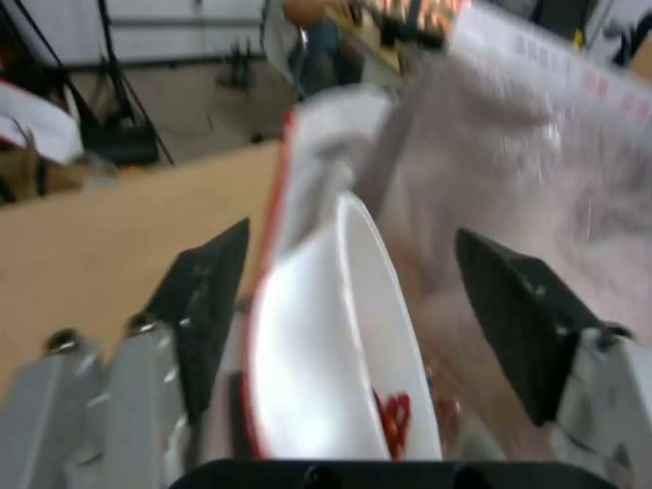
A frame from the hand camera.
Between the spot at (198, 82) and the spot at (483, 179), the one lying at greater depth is the spot at (198, 82).
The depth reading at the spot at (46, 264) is 0.4 m.
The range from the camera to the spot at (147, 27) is 2.5 m.
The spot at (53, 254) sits 0.4 m from the camera.
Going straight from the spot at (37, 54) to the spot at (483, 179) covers 2.9 m.
